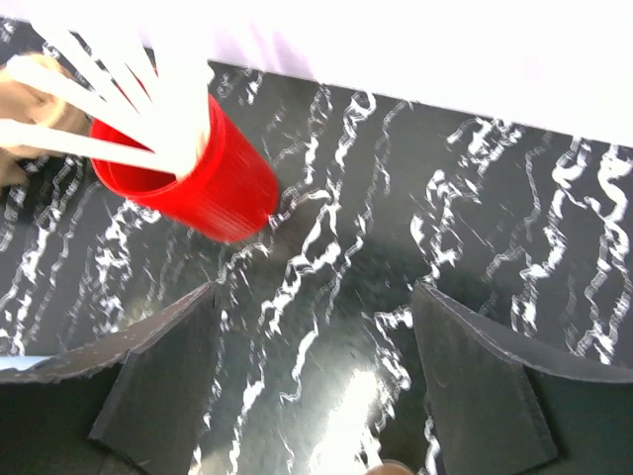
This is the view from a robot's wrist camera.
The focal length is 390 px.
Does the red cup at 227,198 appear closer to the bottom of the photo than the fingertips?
no
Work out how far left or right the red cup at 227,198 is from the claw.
78 mm to the left
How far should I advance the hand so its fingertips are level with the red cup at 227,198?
165 mm
